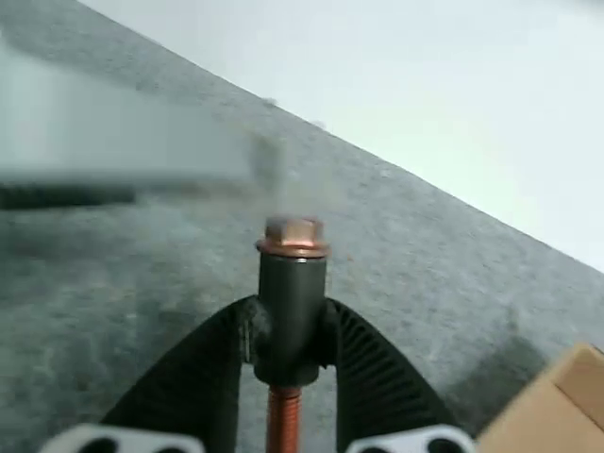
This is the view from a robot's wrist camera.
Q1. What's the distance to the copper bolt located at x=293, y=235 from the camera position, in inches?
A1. 4.6 inches

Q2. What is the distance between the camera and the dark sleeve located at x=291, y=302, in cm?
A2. 11.3 centimeters

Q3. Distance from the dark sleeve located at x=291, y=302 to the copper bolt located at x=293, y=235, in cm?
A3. 1.8 centimeters

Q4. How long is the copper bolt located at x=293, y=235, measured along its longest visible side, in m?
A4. 0.017 meters

